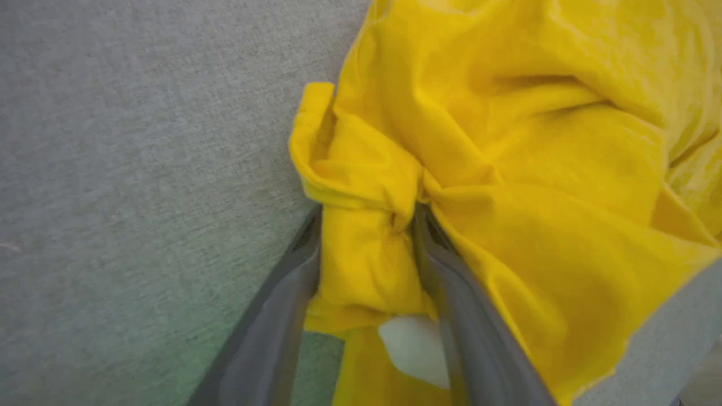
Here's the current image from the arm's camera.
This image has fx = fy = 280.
The distance between the lens and point <516, 378> is 5.2 cm.
The camera is separated from point <75, 13> by 9.0 cm.
The distance between the camera and point <58, 87> comes out to 8.6 cm.
The actual distance between point <58, 87> and point <516, 378> is close to 15.4 cm.
